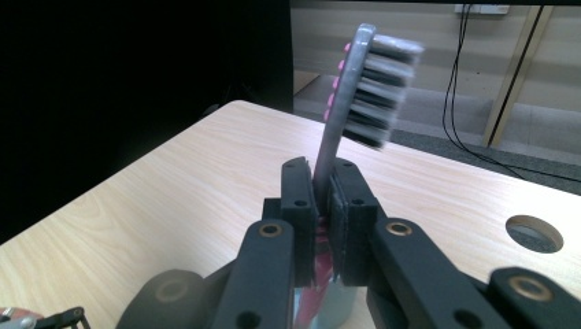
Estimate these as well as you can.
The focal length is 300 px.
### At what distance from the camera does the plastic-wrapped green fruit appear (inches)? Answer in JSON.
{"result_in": null}

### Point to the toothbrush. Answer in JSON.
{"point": [356, 103]}

